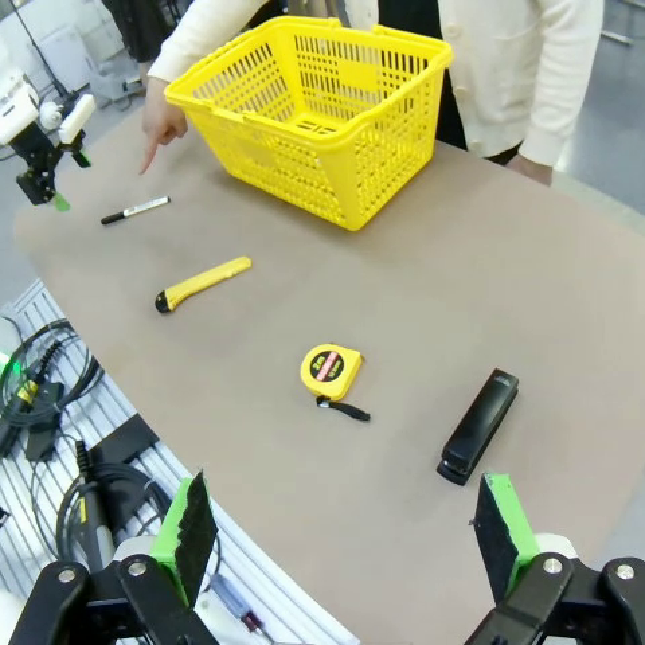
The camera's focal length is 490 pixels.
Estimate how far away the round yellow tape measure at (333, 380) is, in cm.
54.3
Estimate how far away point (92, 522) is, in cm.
60.5
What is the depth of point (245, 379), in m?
0.567
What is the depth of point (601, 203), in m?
1.737
